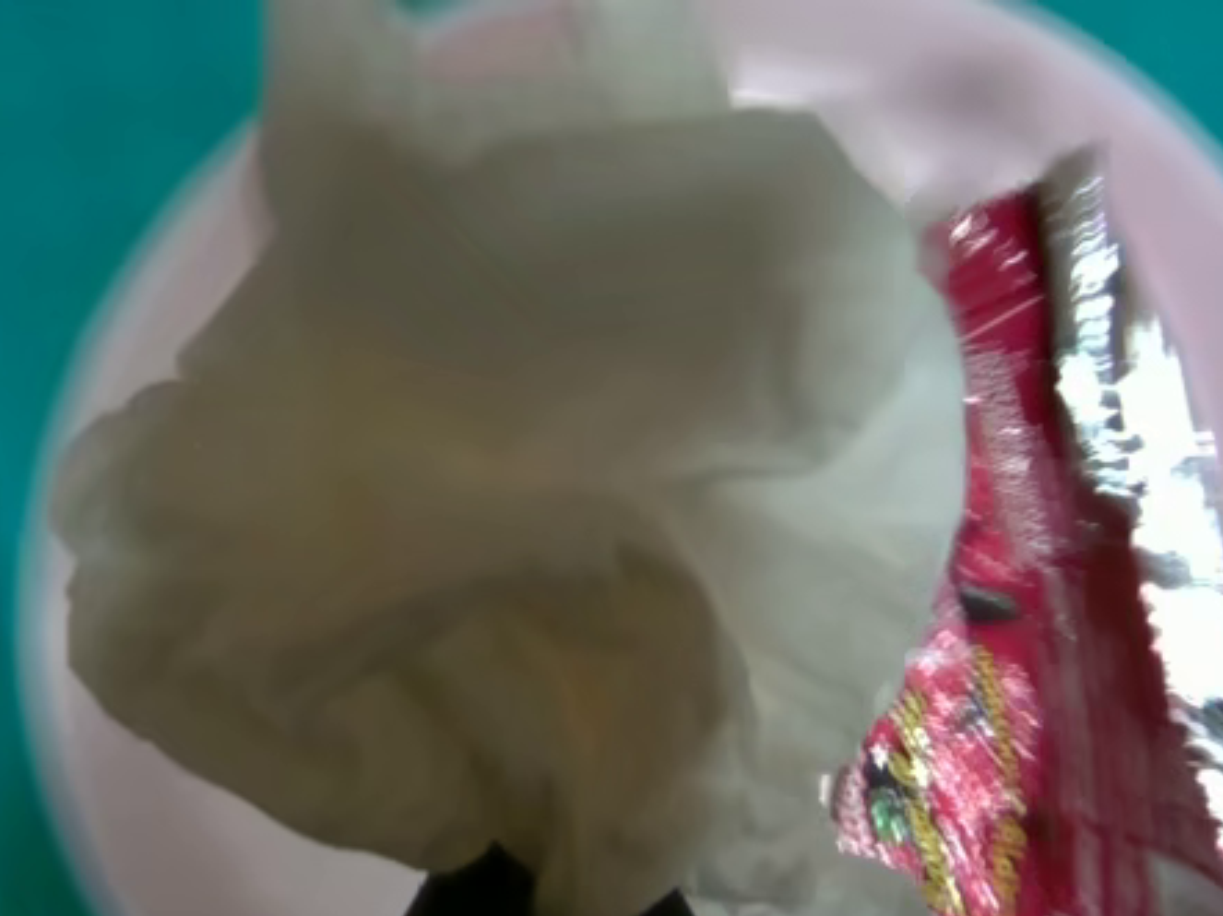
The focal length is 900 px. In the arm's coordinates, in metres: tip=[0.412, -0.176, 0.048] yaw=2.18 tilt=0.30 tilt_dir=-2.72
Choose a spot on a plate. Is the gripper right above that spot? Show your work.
Plate: pixel (958, 87)
Where the gripper would land: (532, 674)
Error right in the picture ≈ 0.055 m
Error up in the picture ≈ 0.084 m
Picture right, in the arm's axes = (cos(yaw), sin(yaw)) = (cos(2.18), sin(2.18)) = (-0.572, 0.820)
Picture up, in the arm's axes = (-sin(yaw), cos(yaw)) = (-0.820, -0.572)
Move = error right · picture right + error up · picture up = 0.055 · (-0.572, 0.820) + 0.084 · (-0.820, -0.572) = (-0.100, -0.003) m
Goal = tip + move = (0.412, -0.176) + (-0.100, -0.003) = (0.312, -0.179) m
Length of the move = √((-0.100)² + (-0.003)²) = 0.100 m
Lined up (within 0.02 m)? 0.100 ≥ 0.02, so no
